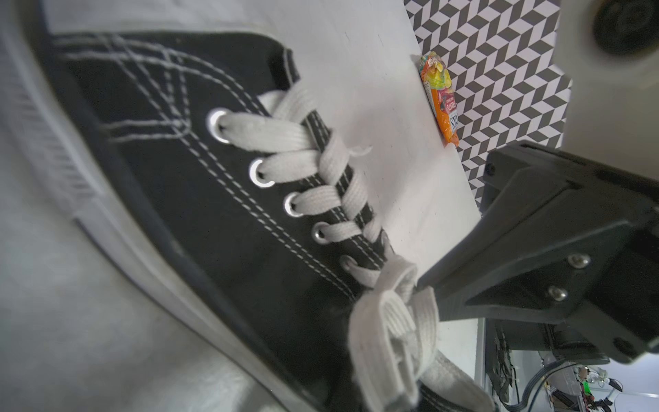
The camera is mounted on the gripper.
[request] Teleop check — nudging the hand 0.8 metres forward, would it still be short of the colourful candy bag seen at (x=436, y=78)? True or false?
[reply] false
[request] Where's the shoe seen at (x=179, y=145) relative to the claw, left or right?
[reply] left
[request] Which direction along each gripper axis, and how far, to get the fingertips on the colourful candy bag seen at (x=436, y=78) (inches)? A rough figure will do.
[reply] right 6, up 4, forward 15
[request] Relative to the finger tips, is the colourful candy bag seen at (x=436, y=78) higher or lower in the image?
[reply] higher
